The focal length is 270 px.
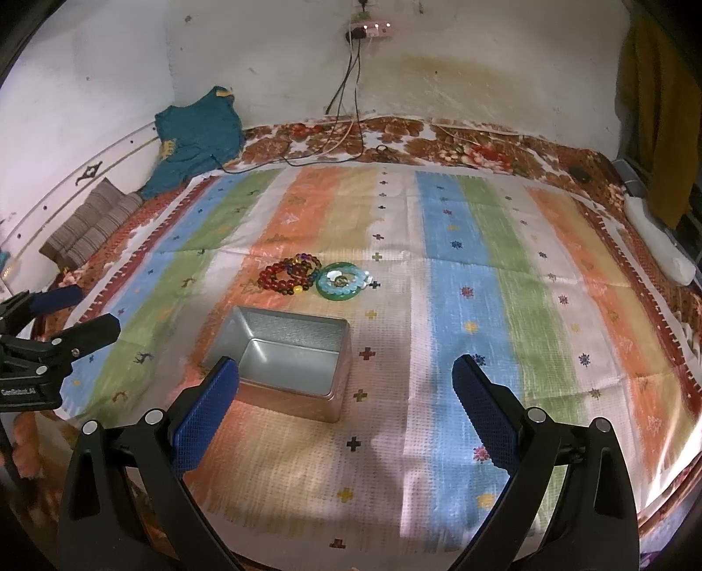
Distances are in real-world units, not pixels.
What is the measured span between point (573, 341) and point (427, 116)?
36.66 inches

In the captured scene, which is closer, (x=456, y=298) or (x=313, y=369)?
(x=313, y=369)

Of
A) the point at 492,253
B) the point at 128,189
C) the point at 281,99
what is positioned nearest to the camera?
the point at 492,253

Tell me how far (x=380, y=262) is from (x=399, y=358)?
17.0 centimetres

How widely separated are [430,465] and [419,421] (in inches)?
1.95

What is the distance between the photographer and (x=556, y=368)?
0.895 feet

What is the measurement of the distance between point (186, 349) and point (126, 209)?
691mm

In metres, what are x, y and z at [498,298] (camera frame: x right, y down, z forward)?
(0.224, 0.017, 0.364)

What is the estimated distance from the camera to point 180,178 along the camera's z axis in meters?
0.756

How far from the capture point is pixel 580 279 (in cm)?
37.9

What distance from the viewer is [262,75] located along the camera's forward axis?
0.829 m

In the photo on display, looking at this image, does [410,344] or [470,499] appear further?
[410,344]

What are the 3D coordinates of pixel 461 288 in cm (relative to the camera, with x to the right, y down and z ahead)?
(16.5, 0.2, 37.8)

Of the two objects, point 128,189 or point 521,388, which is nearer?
point 521,388

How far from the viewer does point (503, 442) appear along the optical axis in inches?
2.60

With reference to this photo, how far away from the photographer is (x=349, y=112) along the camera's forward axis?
913mm

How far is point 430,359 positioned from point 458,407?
0.068 m

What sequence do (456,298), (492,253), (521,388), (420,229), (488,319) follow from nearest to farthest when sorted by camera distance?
1. (521,388)
2. (488,319)
3. (456,298)
4. (492,253)
5. (420,229)

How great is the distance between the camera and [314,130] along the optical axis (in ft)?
2.977

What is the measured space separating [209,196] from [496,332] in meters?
0.748

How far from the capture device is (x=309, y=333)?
0.986 ft

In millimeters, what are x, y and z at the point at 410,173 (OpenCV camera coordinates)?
(163, -305, 669)

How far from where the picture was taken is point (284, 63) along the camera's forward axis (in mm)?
785
